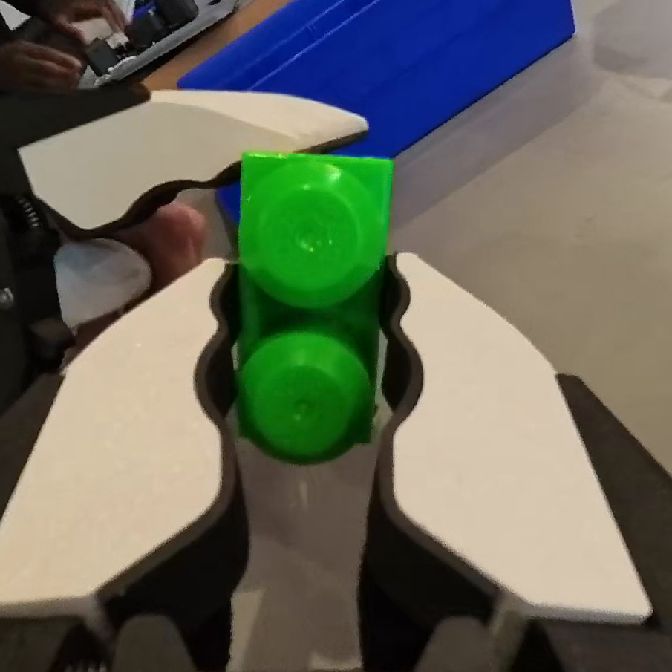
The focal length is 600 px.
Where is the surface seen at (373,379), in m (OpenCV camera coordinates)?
(0.008, 0.009, 0.129)

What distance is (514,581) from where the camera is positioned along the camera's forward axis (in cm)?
6.6

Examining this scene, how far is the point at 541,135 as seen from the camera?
1.193 feet

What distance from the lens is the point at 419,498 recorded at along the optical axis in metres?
0.075

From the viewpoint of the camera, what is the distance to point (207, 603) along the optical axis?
7.6 centimetres

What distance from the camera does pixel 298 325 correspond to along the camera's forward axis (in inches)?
4.85

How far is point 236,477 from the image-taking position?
77mm

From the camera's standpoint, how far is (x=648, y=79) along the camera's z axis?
34.8 centimetres

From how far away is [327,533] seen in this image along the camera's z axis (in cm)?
23.6

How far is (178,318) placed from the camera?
10.4 centimetres
